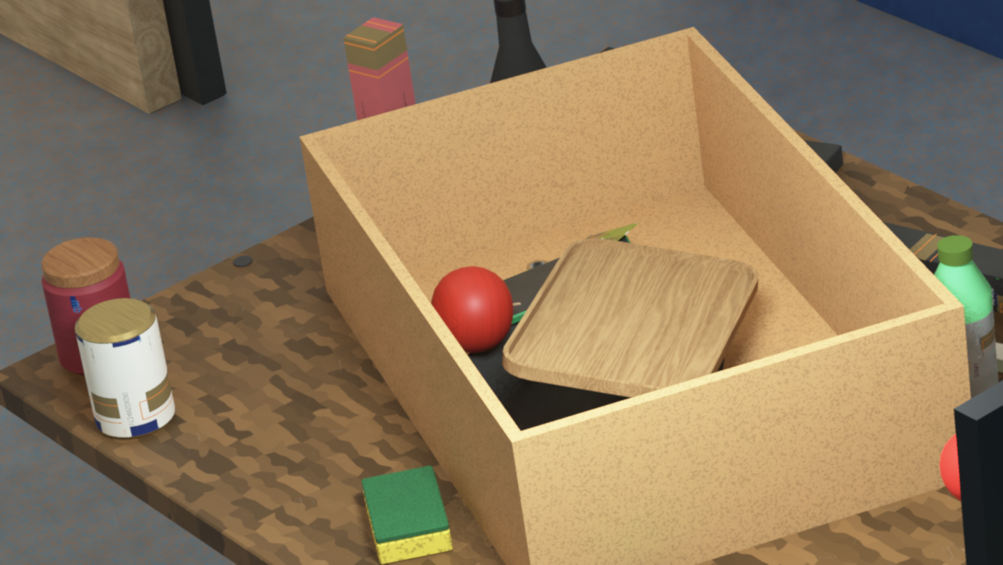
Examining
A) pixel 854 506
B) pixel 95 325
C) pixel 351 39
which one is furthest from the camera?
pixel 351 39

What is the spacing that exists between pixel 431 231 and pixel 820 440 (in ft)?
2.000

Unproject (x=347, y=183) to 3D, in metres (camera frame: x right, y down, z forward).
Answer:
(-0.145, -0.093, 3.549)

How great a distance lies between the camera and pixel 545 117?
3.589 metres

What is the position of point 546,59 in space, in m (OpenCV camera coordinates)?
(0.069, -0.337, 5.697)

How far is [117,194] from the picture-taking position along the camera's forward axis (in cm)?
550.3

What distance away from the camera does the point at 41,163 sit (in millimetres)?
5620

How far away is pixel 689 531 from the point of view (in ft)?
10.242

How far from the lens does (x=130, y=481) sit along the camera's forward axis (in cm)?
338.8

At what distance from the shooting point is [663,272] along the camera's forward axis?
3.394 metres

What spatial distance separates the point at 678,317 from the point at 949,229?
1.236 feet

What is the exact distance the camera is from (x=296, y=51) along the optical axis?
583.0cm

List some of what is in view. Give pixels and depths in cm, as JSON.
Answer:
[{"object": "coin", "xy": [242, 261], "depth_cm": 367.6}, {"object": "sponge", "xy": [406, 515], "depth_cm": 320.8}]

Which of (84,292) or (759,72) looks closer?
(84,292)

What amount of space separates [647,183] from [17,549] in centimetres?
137.2

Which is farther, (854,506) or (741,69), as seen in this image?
(741,69)

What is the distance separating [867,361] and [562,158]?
596 millimetres

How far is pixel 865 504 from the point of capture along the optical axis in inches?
124.84
